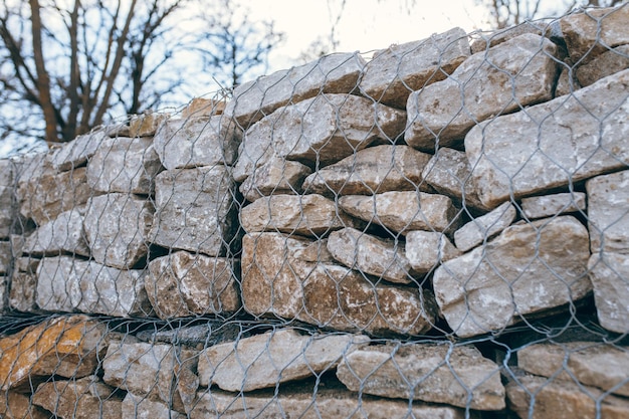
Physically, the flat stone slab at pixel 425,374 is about thirty-six centimetres in length.
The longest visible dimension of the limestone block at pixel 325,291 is fifty centimetres.
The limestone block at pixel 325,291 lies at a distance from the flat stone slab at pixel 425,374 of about thirty-six centimetres.
